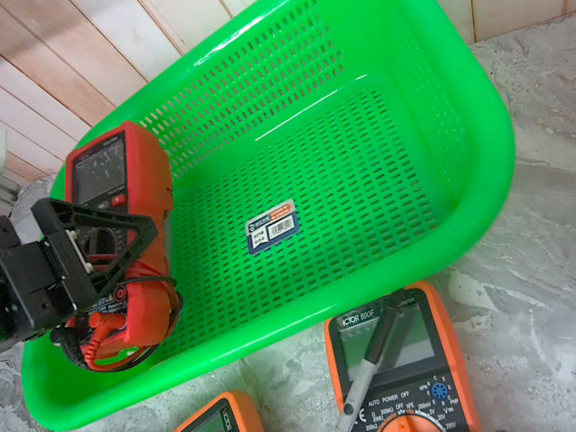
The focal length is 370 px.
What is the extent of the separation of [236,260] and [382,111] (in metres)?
0.19

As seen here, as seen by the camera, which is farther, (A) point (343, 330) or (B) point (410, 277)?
(A) point (343, 330)

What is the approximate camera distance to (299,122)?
0.40 meters

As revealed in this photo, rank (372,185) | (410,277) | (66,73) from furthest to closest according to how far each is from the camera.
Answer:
(66,73) > (372,185) > (410,277)

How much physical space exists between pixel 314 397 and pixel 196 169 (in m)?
0.27

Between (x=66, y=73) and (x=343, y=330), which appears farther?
(x=66, y=73)

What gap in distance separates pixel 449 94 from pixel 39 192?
65.3cm

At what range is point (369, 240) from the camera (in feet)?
1.00

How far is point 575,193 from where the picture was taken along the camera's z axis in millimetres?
244

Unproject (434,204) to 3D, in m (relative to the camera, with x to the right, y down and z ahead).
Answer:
(0.116, -0.008, 0.286)

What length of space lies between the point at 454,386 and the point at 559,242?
12.3cm

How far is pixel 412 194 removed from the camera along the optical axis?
30.0 cm

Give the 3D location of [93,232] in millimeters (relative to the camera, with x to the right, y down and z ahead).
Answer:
(-133, 12, 274)

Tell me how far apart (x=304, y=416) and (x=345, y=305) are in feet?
0.42

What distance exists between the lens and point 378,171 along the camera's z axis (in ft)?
1.07

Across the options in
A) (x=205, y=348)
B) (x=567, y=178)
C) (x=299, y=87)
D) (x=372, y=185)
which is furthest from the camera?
(x=299, y=87)

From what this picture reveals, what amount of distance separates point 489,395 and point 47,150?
0.65m

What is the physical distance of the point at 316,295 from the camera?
20.2 cm

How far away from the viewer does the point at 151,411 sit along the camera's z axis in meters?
0.35

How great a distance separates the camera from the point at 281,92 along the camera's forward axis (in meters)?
0.38

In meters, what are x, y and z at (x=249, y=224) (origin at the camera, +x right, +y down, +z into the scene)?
(-0.037, 0.009, 0.379)

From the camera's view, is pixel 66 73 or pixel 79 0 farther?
pixel 66 73

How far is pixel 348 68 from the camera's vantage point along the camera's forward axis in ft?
1.19
